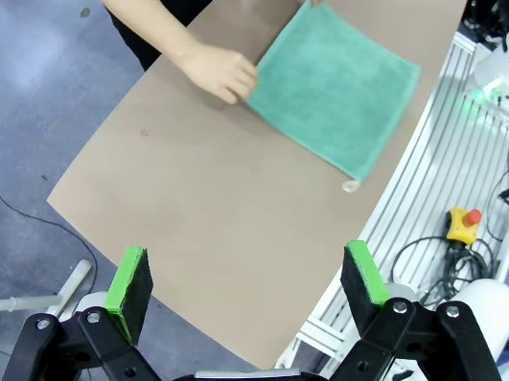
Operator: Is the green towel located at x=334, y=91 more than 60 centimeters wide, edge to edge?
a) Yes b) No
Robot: b)
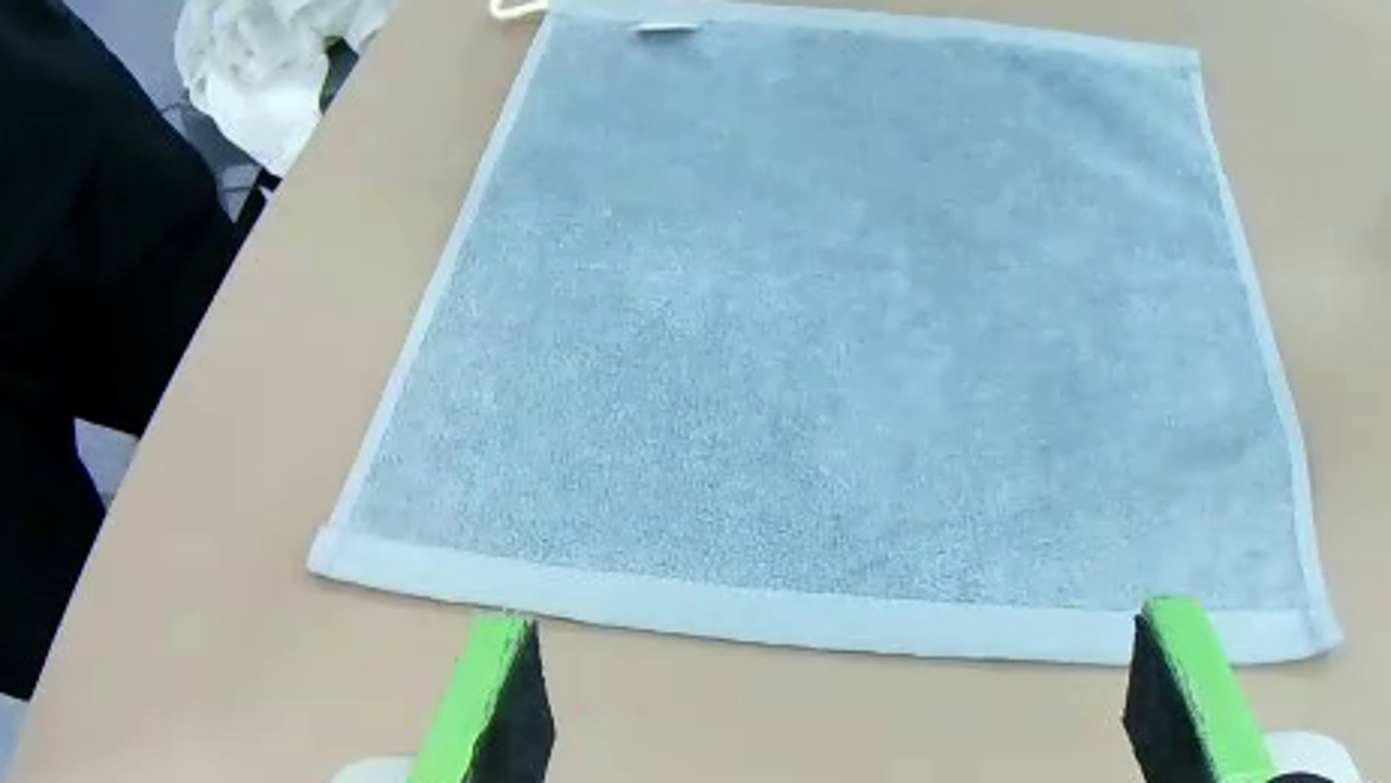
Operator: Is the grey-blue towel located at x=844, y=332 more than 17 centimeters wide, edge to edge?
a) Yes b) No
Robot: a)
